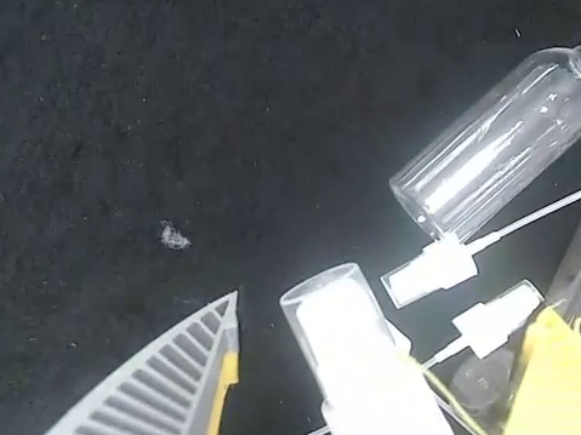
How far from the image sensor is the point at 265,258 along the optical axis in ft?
0.842

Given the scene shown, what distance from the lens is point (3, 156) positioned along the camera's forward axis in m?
0.238

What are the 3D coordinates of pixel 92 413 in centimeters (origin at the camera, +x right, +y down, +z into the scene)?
(-3.2, 3.2, 8.9)

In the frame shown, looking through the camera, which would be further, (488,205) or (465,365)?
(465,365)

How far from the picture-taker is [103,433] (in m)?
0.087

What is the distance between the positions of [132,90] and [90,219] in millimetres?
60

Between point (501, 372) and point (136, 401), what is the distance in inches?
9.03

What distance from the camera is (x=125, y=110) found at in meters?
0.239

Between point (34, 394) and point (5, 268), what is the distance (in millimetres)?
62

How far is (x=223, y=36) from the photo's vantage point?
237mm

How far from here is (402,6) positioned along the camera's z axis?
24.3 centimetres

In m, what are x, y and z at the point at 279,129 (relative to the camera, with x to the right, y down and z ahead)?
(-0.005, -0.039, 0.247)

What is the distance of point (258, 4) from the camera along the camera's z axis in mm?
236

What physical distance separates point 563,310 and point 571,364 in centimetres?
17.8

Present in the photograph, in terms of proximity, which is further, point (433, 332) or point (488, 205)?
point (433, 332)

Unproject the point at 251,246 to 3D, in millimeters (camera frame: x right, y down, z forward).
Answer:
(-18, 13, 255)

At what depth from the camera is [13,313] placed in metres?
0.251

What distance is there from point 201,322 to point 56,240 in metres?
0.156

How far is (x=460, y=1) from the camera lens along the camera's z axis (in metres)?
0.245

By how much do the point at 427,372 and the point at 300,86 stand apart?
0.153 meters
